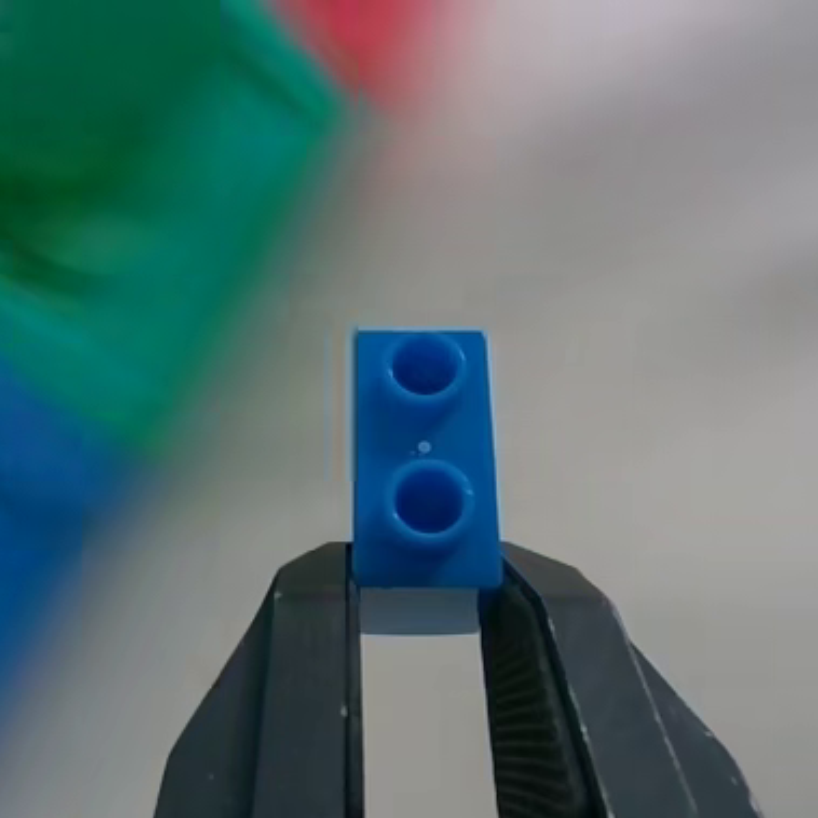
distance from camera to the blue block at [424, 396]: 4 inches
